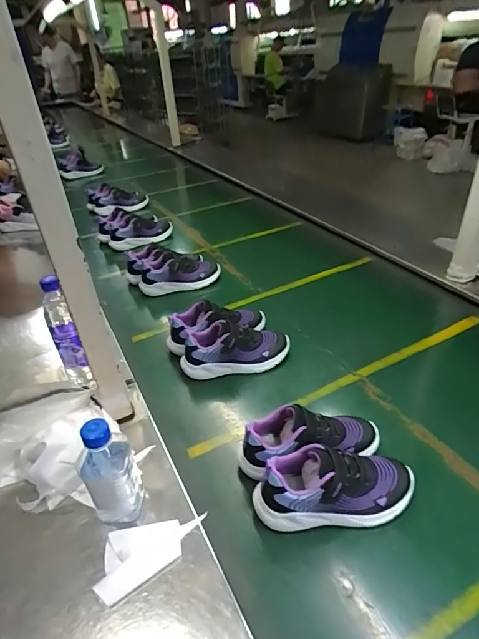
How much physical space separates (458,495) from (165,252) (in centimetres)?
78.9

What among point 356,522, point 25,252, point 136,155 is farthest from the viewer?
point 136,155

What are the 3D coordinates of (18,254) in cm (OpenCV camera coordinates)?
(-72.9, -21.3, 130.6)

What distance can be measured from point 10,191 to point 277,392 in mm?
1317

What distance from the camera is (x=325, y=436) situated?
0.576m

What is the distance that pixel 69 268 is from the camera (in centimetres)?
50.0

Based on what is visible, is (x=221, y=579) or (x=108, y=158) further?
(x=108, y=158)

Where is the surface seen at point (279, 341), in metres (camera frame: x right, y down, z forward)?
(0.082, 0.045, 0.803)

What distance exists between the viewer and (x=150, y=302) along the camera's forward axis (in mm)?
1039

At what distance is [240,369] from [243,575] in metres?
0.352

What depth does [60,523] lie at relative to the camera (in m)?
0.529

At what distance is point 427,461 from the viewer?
0.585 meters

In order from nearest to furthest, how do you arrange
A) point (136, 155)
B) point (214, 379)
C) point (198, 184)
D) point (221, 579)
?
point (221, 579) → point (214, 379) → point (198, 184) → point (136, 155)

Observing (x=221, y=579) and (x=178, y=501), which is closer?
(x=221, y=579)

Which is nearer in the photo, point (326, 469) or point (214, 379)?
point (326, 469)

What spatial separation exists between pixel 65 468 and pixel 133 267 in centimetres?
59.3

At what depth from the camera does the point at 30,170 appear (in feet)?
1.409

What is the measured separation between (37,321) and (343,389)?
718 millimetres

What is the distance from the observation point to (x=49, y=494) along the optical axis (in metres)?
0.551

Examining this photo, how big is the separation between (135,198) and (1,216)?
17.73 inches

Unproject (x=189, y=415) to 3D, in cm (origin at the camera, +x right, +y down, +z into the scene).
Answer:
(-9.0, 17.3, 71.2)

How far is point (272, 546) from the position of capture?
53.2cm

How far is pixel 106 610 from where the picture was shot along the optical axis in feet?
1.457
